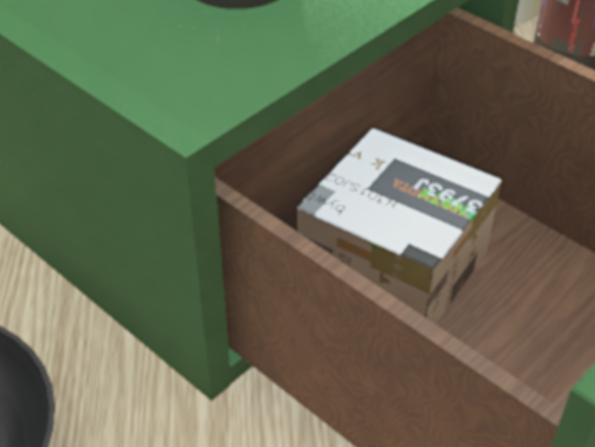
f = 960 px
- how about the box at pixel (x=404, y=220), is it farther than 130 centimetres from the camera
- Nope
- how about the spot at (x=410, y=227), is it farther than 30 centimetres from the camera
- Yep
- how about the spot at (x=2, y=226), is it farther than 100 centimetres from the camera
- Nope
